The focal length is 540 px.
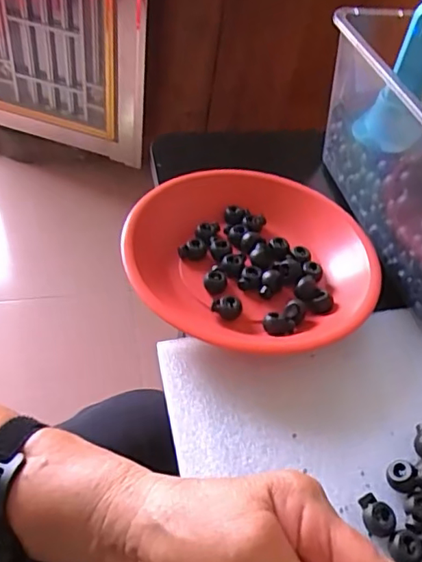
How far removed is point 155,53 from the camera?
1307 millimetres

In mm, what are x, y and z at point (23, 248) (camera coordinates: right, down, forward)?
(-592, -107, 1717)

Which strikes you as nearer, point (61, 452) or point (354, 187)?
point (61, 452)

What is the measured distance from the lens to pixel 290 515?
0.834ft

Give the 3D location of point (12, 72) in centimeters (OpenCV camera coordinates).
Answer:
(-49.5, -52.0, 131.5)

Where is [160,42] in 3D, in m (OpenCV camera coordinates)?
(-0.124, -0.589, 1.294)

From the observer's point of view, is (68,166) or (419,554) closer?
(419,554)

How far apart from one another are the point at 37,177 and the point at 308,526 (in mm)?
1491

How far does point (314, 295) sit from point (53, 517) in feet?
0.75

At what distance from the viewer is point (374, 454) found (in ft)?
1.15

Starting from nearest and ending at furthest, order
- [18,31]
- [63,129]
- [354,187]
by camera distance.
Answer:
[354,187] → [18,31] → [63,129]

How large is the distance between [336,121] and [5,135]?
122.2 centimetres

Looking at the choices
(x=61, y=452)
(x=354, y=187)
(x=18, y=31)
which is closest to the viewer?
(x=61, y=452)

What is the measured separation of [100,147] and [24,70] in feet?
0.88

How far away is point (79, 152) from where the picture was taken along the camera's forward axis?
1473 mm

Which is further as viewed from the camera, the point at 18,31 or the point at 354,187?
the point at 18,31

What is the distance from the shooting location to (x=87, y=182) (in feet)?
5.05

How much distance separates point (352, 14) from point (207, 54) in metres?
0.95

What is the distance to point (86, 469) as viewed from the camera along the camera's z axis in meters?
0.29

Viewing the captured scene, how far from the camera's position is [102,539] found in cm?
27.6

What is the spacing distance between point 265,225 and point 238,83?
1082mm

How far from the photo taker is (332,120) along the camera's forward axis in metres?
0.51

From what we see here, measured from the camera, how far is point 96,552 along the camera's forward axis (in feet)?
0.92
